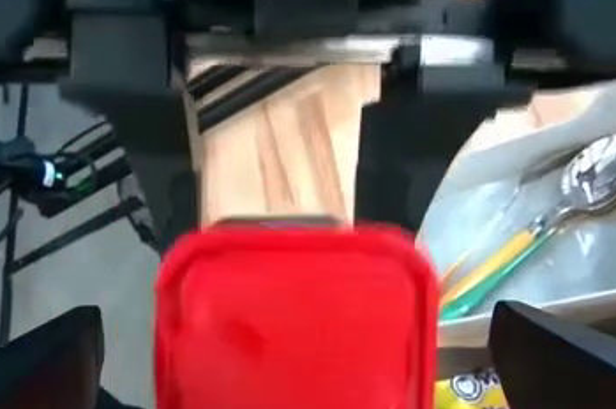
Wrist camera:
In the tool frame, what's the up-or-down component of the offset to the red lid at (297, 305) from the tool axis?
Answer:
1.3 centimetres up
